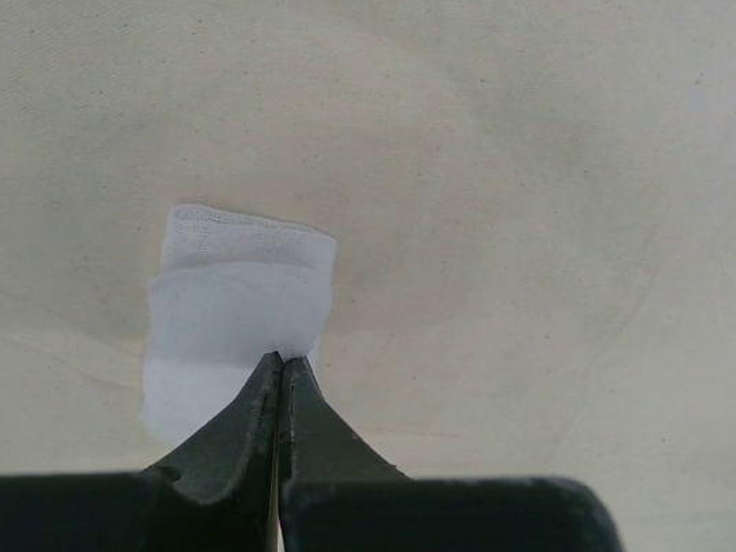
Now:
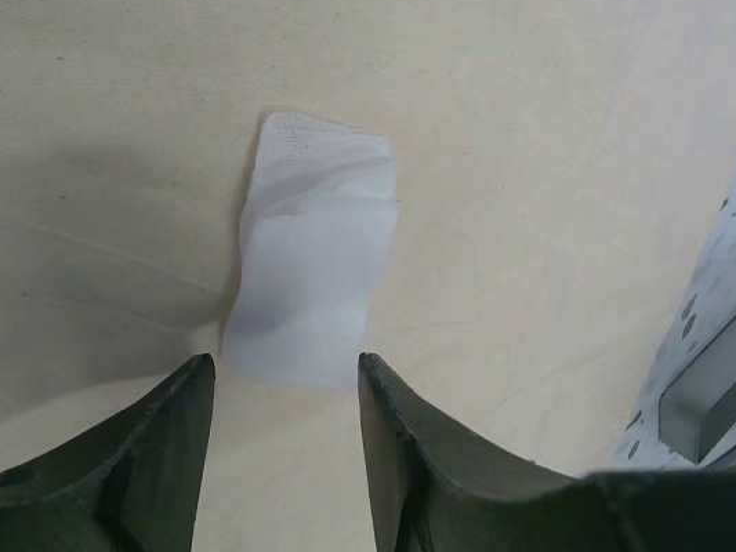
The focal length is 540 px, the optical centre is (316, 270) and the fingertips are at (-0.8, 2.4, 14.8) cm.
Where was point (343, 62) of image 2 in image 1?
[266, 158]
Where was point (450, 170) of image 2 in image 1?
[424, 277]
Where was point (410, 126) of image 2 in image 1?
[362, 226]
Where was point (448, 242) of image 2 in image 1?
[424, 351]
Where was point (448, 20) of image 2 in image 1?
[408, 118]
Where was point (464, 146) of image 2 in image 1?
[443, 254]
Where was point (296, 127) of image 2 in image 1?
[204, 219]
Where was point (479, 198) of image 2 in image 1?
[470, 311]
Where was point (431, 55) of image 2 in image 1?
[388, 155]
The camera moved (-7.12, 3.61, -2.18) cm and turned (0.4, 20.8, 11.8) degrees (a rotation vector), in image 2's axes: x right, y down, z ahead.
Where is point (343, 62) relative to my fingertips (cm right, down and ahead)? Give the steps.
Same point in image 1: (266, 158)
Lens distortion: small
Corrected for the turn = (266, 158) rotated by (-0.4, -20.8, -11.8) degrees = (28, 185)
Shift in x = 28 - 343 = -315 px
Pixels from centre = 28 - 316 = -288 px
Depth = (focal length · move right - pixels from centre · move ahead) / shift = (540 · (-7.12) - (-288) · (-2.18)) / (-315) = (-3844.8 - 627.84) / (-315) = -4472.64 / (-315) = 14.2 cm
Right of the camera = (x - centre x) · depth / focal length = (343 - 316) · 14.2 / 540 = 0.7 cm
Down from the camera = (y - centre y) · depth / focal length = (62 - 270) · 14.2 / 540 = -5.5 cm
Offset = (right, down, depth) - fingertips = (0.7, -5.5, 14.2) - (-0.8, 2.4, 14.8) = (1.5, -7.9, -0.6) cm
Is that point where the fingertips would close? no
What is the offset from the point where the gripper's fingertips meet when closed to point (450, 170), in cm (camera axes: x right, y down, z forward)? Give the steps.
Same point in image 1: (424, 277)
Lens distortion: small
Corrected for the turn = (424, 277) rotated by (-0.4, -20.8, -11.8) degrees = (227, 279)
Shift in x = 227 - 450 = -223 px
Pixels from centre = 227 - 316 = -89 px
Depth = (focal length · move right - pixels from centre · move ahead) / shift = (540 · (-7.12) - (-89) · (-2.18)) / (-223) = (-3844.8 - 194.02) / (-223) = -4038.82 / (-223) = 18.1 cm
Right of the camera = (x - centre x) · depth / focal length = (450 - 316) · 18.1 / 540 = 4.5 cm
Down from the camera = (y - centre y) · depth / focal length = (170 - 270) · 18.1 / 540 = -3.4 cm
Offset = (right, down, depth) - fingertips = (4.5, -3.4, 18.1) - (-0.8, 2.4, 14.8) = (5.3, -5.8, 3.3) cm
Is that point where the fingertips would close? no
